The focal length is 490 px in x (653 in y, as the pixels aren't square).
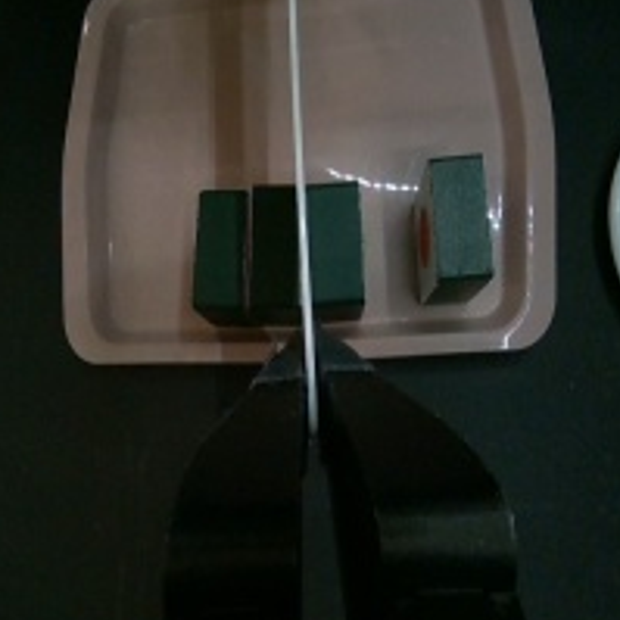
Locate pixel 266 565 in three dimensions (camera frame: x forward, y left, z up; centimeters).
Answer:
(7.1, 0.6, -2.8)

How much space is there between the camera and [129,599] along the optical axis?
214 millimetres

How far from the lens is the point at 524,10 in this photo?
0.761 feet

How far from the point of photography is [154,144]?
0.799ft

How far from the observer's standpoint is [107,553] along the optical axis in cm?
21.8

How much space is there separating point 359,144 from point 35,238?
16.9cm

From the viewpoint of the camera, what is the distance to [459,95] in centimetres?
23.8

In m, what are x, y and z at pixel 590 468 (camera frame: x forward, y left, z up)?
(0.210, -0.118, -0.050)

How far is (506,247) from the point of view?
0.224 m

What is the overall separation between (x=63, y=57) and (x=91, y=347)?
129mm

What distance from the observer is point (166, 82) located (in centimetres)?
24.9

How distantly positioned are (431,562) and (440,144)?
18.8 cm

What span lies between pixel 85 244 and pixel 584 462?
233 millimetres

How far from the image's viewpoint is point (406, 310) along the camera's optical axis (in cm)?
22.2

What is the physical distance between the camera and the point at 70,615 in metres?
0.214

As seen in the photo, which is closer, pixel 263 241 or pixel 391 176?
pixel 263 241

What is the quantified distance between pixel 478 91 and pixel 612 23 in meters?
0.072

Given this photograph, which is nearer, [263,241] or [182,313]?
[263,241]

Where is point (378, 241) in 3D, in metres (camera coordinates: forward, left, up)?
(0.228, -0.031, 0.024)

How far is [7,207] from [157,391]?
113 mm
